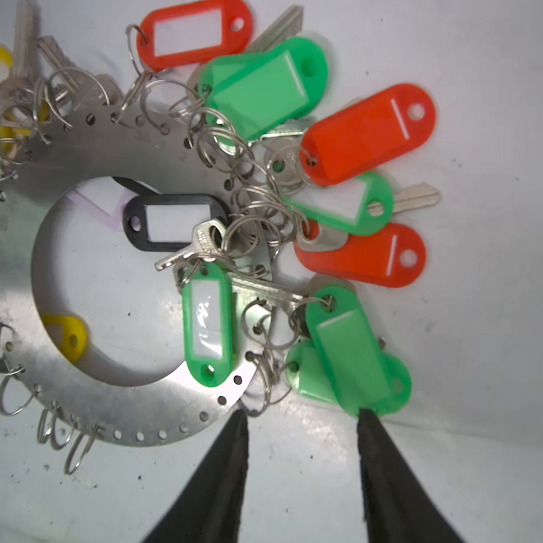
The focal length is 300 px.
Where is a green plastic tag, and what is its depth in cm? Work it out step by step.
Pixel: (370, 381)
Opposite edges: (315, 303), (391, 413)
Size in pixels = √((391 − 315)² + (413 − 303)²) = 134 px
Actual size ≈ 4.8 cm
Distance = focal length × actual size ÷ size in pixels = 300 × 4.8 ÷ 134 = 10.7 cm
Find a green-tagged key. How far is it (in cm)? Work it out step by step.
Pixel: (273, 89)
Opposite edges: (210, 107), (328, 73)
Size in pixels = √((328 − 210)² + (107 − 73)²) = 123 px
Actual size ≈ 4.6 cm
Distance = focal length × actual size ÷ size in pixels = 300 × 4.6 ÷ 123 = 11.2 cm
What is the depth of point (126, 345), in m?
0.143
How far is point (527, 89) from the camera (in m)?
0.100
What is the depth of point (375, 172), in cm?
11.3
